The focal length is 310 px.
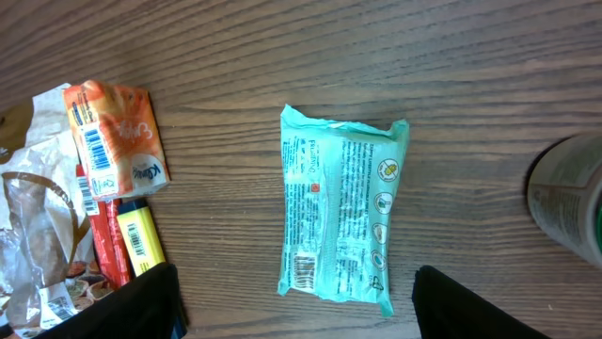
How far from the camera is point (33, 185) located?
0.240 meters

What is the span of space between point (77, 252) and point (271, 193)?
178 mm

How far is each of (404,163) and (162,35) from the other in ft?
0.648

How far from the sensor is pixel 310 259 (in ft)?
0.647

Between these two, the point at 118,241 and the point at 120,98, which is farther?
the point at 118,241

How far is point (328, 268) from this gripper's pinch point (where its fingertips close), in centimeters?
10.7

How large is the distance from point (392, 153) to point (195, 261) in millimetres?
174

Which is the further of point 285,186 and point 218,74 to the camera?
point 218,74

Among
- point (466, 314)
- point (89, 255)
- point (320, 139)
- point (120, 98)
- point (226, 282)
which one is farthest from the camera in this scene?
point (89, 255)

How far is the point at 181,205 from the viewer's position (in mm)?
240

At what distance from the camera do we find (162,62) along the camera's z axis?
22.9 centimetres

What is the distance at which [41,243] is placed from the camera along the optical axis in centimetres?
24.7

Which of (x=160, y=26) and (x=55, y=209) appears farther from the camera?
(x=55, y=209)

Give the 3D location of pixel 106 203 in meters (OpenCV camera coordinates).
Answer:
(-0.157, 0.029, 0.247)

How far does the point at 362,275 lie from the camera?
195 millimetres

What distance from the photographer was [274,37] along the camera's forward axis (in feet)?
0.675

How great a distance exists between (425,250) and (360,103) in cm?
10.6

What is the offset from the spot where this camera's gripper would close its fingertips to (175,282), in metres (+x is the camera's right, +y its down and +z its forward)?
(-0.038, 0.000, 0.000)

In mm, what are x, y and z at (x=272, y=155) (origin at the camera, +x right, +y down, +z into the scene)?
(-19, -9, 217)

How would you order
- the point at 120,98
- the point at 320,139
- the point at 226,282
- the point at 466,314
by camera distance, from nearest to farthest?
1. the point at 466,314
2. the point at 320,139
3. the point at 120,98
4. the point at 226,282

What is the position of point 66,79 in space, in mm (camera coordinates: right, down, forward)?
(-194, -74, 252)

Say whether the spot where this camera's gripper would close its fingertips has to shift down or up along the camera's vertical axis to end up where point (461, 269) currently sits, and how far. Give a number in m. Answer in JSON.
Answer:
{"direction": "down", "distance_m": 0.030}

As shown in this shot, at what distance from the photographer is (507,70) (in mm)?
175

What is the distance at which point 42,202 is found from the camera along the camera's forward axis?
0.247m

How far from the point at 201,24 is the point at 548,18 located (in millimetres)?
215

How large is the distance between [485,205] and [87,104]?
253 millimetres

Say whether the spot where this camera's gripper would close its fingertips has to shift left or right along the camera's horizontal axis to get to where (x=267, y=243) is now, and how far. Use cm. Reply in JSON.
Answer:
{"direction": "left", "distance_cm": 2.3}
